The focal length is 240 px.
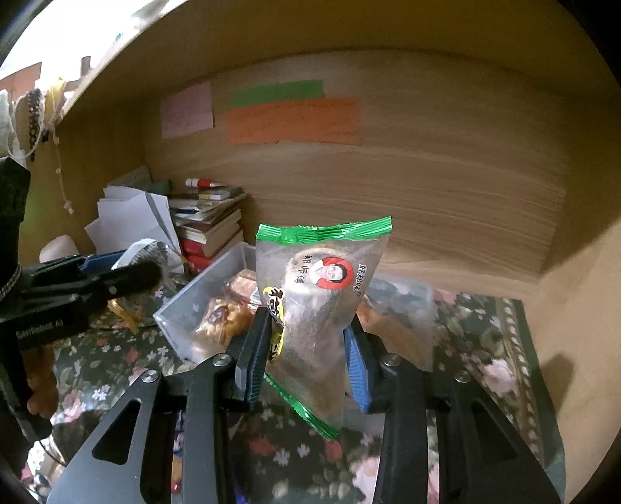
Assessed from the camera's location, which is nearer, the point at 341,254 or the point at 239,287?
the point at 341,254

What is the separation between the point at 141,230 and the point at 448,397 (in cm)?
42.1

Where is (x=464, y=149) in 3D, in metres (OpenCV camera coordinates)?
(0.194, -0.131, 0.221)

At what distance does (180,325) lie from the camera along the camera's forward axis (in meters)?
0.233

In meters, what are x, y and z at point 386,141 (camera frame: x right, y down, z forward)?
(0.101, -0.143, 0.260)

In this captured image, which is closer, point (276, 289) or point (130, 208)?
point (276, 289)

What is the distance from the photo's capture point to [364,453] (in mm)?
152

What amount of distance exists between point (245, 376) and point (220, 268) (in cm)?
23.7

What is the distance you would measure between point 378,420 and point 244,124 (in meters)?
0.410

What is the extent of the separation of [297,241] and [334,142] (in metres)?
0.222

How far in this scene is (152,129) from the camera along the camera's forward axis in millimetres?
377

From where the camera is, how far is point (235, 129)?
1.068ft

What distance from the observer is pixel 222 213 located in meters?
0.348

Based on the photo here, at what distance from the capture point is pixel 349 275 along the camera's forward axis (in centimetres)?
9.2

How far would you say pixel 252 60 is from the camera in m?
0.246

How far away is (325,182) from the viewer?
32.3cm

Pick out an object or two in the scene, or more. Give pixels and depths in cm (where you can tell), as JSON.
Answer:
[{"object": "wooden side wall", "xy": [581, 310]}, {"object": "bin", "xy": [182, 310], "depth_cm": 23.5}, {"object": "flowered green cloth", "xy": [484, 349], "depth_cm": 22.6}, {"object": "clear bun packet", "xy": [321, 299]}, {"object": "wooden back wall", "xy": [426, 186], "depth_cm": 26.8}]

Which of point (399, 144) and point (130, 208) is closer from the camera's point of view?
point (399, 144)
